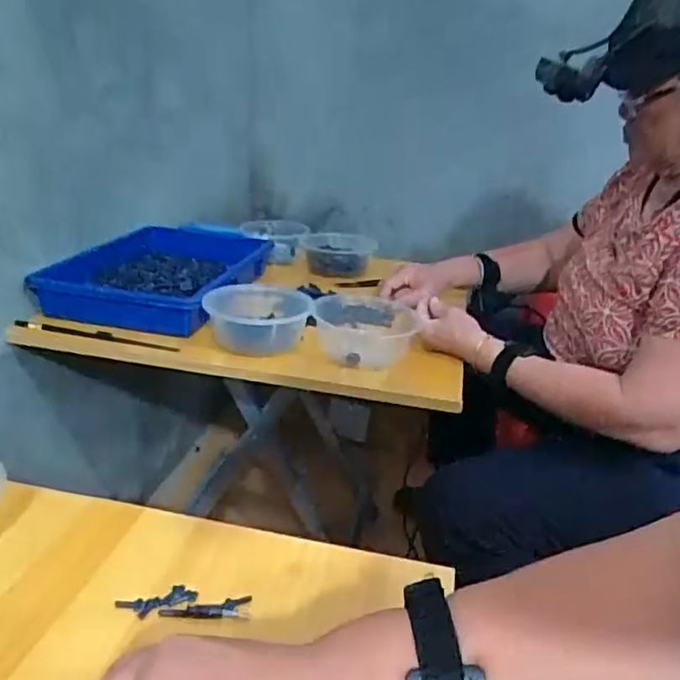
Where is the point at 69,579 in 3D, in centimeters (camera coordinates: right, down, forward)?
(-18.3, 16.2, 43.2)

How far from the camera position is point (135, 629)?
1.332 ft

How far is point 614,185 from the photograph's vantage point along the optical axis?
87.5 centimetres

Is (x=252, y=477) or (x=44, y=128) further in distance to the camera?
(x=252, y=477)

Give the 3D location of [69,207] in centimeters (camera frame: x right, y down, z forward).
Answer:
(-42.7, -20.9, 100.7)

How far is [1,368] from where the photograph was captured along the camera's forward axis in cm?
78.8

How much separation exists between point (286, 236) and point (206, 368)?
1.305 feet

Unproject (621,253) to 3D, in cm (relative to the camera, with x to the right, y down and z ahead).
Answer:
(34.6, -10.6, 78.4)

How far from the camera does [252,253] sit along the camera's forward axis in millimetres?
1021

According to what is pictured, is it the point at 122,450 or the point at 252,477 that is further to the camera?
the point at 252,477

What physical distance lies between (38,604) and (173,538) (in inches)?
3.84

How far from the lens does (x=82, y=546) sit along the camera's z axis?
1.513 ft

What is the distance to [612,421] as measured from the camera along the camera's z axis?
0.71 m

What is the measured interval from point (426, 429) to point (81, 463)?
569 mm

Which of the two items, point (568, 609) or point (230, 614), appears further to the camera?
point (230, 614)

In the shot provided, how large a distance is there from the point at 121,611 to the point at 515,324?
789mm

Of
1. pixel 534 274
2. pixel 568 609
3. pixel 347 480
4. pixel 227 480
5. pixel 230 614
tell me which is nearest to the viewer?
pixel 568 609

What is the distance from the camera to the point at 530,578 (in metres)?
0.32

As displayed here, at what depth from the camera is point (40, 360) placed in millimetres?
863

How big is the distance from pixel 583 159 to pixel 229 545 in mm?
1413

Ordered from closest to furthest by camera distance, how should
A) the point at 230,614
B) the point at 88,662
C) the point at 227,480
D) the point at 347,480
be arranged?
the point at 88,662 < the point at 230,614 < the point at 347,480 < the point at 227,480

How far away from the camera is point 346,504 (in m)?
1.16

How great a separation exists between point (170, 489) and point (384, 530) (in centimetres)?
42.3
